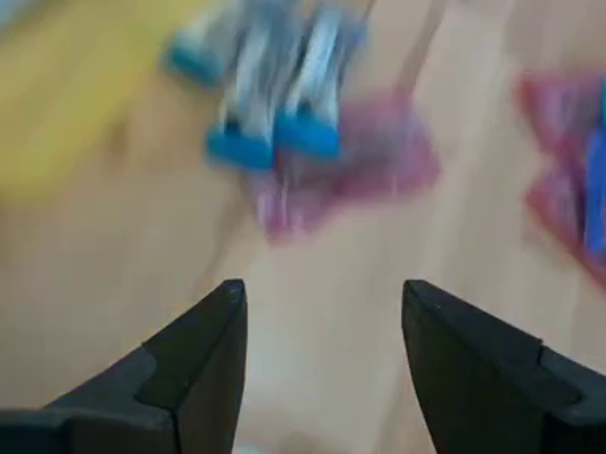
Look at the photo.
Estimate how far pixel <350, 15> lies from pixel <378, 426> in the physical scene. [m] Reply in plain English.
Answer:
Roughly 0.229m in a straight line.
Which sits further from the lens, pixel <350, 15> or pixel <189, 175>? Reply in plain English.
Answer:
Pixel <350, 15> lies farther out.
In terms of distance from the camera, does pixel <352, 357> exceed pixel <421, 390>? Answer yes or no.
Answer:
Yes.
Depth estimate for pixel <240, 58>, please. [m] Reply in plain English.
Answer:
I'd estimate 0.265m.
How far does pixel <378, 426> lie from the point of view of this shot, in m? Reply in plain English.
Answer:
I'd say 0.241m.
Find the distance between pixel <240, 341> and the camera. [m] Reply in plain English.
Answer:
Approximately 0.094m.
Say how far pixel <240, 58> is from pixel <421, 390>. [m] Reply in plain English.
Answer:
0.212m or so.
